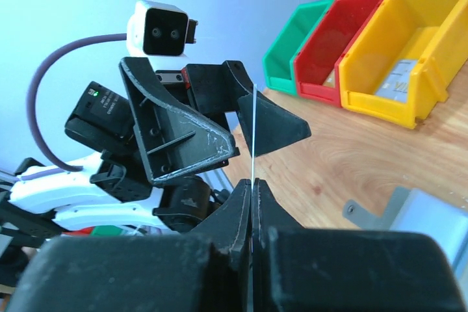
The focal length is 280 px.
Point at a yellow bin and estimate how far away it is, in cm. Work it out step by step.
Location: (421, 36)
Opposite edges: (369, 21), (451, 79)
Size in the image = sqrt((451 - 369)**2 + (79 - 21)**2) = 100 px
Physical size ~ 13.4 cm
Distance from the camera = focal length * physical size / size in the image = 280 * 13.4 / 100 = 37.5 cm
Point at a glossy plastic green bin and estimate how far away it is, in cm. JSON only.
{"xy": [279, 56], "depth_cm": 60.6}
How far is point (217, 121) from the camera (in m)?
0.272
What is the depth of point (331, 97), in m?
0.443
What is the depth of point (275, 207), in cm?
10.2
